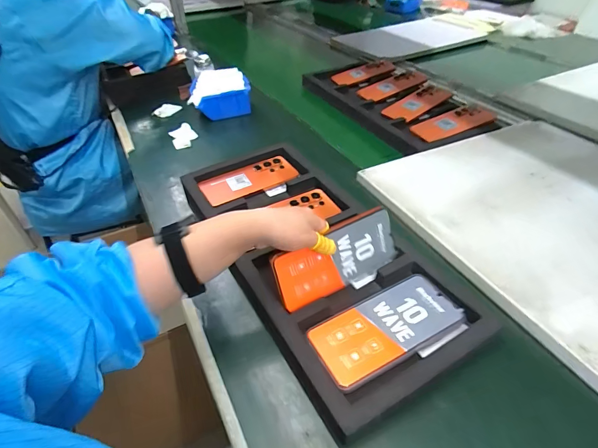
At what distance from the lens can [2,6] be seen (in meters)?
0.75

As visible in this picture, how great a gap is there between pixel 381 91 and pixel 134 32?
0.62 m

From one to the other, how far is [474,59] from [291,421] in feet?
4.41

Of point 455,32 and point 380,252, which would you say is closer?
point 380,252

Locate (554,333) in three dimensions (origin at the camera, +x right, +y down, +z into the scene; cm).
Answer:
(28.0, 12.0, 40.8)

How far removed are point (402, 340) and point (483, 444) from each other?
0.11 metres

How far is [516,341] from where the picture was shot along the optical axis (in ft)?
1.32

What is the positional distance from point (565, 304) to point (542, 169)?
314 mm

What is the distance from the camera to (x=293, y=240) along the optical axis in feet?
1.25

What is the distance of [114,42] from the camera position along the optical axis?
0.81 m

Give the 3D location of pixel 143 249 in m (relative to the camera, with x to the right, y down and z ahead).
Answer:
(-0.156, 0.026, 0.350)

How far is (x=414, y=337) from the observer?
1.311 ft

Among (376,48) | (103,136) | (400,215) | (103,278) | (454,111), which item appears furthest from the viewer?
(376,48)

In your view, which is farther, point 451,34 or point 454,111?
point 451,34

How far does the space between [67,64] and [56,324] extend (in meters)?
0.78

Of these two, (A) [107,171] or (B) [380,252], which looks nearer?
(B) [380,252]

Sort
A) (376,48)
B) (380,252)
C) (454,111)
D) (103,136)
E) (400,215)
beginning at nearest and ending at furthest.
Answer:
(380,252) < (400,215) < (454,111) < (103,136) < (376,48)

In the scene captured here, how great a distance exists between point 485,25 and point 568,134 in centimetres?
94.6

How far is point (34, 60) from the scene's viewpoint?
772 mm

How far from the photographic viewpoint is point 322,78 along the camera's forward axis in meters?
1.01

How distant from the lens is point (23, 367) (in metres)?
0.21

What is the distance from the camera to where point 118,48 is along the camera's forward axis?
81.1cm

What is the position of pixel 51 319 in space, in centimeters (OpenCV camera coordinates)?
(-18.1, 7.0, 25.2)
